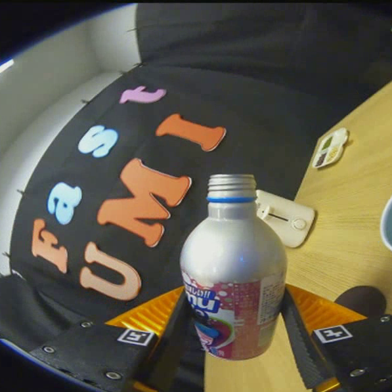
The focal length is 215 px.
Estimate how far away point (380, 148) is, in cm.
27.5
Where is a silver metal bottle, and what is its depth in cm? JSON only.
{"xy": [232, 263], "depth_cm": 9.9}
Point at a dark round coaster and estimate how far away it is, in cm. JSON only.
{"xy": [362, 299], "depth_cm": 20.9}
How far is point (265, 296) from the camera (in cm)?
10.6
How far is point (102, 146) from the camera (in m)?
0.734
